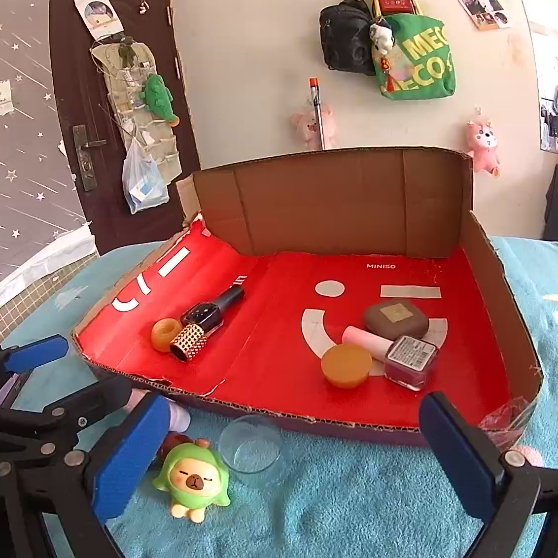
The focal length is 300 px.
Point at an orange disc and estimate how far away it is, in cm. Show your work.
Pixel: (345, 365)
Opposite edges: (321, 366), (371, 366)
Size in the image = 371 - 321 = 50 px
Real size: about 3.7 cm
Depth = focal length * real size / size in the image = 300 * 3.7 / 50 = 22.2 cm
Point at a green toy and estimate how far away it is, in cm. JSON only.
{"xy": [156, 95], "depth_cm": 94.9}
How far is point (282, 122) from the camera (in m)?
1.237
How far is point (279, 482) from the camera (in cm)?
16.6
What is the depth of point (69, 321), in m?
0.377
